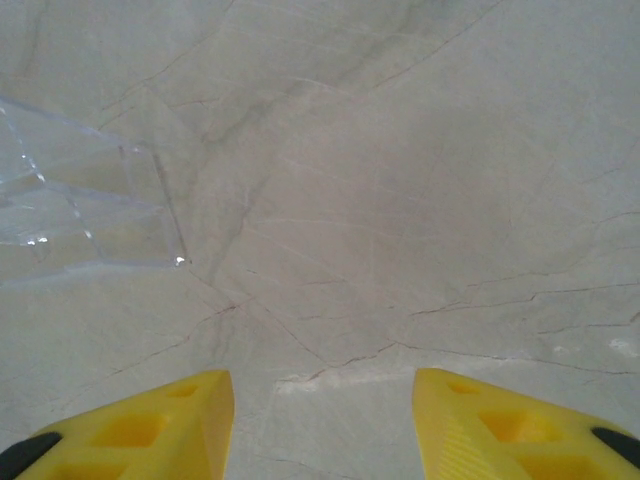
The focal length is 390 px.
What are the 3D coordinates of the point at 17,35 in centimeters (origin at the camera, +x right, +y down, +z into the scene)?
(-15.3, -10.6, 20.0)

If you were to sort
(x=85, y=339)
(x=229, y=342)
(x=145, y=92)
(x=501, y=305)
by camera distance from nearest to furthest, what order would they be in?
(x=501, y=305) → (x=145, y=92) → (x=229, y=342) → (x=85, y=339)

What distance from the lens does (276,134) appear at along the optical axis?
0.172m

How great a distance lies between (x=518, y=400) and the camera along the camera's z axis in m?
0.072

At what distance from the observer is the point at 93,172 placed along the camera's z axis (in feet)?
0.678

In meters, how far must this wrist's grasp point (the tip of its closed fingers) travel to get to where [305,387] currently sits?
0.114

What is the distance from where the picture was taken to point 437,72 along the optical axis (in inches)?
5.81

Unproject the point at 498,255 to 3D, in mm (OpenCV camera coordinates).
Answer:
(74, 6, 157)

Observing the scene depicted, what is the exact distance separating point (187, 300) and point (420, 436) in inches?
5.98

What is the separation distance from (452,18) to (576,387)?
154mm

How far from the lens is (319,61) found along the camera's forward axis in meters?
0.159

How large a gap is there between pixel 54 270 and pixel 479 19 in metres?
0.254

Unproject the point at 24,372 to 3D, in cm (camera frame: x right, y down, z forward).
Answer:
(-19.8, 8.9, 26.5)

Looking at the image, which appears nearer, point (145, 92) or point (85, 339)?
point (145, 92)

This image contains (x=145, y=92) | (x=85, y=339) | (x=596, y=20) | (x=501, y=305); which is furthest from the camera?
(x=85, y=339)

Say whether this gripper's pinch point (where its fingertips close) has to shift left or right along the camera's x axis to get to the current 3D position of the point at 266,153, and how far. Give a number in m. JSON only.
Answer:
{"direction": "left", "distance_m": 0.023}

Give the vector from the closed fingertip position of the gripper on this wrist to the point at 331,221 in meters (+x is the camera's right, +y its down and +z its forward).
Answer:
(0.006, -0.044, 0.082)

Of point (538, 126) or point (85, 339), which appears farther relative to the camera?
point (85, 339)

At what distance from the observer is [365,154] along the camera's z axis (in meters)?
0.163

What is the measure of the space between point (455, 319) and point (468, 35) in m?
0.112

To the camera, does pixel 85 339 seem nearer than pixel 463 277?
No

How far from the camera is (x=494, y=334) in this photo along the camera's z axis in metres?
0.165

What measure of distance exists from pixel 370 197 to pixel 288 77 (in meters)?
0.061

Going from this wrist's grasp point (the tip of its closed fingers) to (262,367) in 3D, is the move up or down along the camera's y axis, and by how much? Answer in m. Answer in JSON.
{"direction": "down", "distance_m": 0.031}

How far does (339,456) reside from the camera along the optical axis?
0.204 m

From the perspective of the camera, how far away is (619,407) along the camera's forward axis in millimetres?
157

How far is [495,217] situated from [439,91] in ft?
0.175
